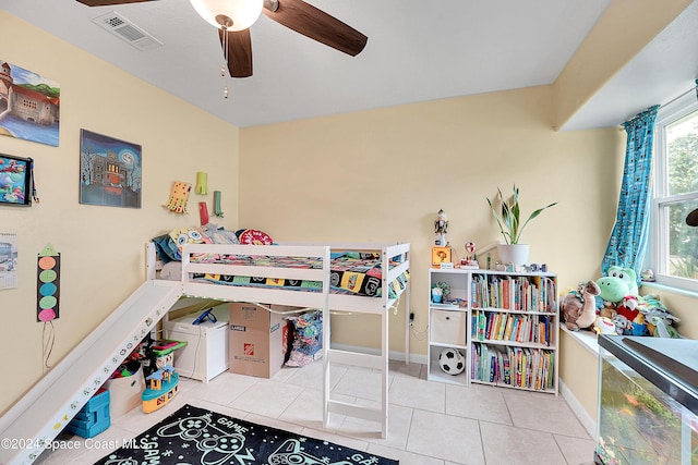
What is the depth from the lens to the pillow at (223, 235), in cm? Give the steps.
Opposite edges: (203, 231), (239, 242)
Physical size across the view ≈ 37.9 cm
Size in pixels = √((239 − 203)² + (242 − 231)²) = 38 px
Focal length ≈ 280 px
Distance from the camera = focal length × physical size / size in pixels = 280 × 37.9 / 38 = 279.3 cm
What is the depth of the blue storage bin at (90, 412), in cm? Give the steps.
Opposite edges: (107, 389), (70, 433)
Physical size across the view ≈ 36.2 cm
Size in pixels = √((107 − 70)² + (433 − 389)²) = 57 px
Distance from the camera = focal length × physical size / size in pixels = 280 × 36.2 / 57 = 177.8 cm
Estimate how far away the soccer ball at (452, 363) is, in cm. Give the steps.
Opposite edges: (452, 348), (452, 375)
Physical size across the view ≈ 23.6 cm
Size in pixels = 375 − 348 = 27 px
Distance from the camera = focal length × physical size / size in pixels = 280 × 23.6 / 27 = 244.7 cm
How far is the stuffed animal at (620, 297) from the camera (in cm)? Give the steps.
Opposite edges: (611, 266), (611, 317)
Physical size across the view ≈ 36.0 cm
Size in pixels = 317 − 266 = 51 px
Distance from the camera = focal length × physical size / size in pixels = 280 × 36.0 / 51 = 197.6 cm
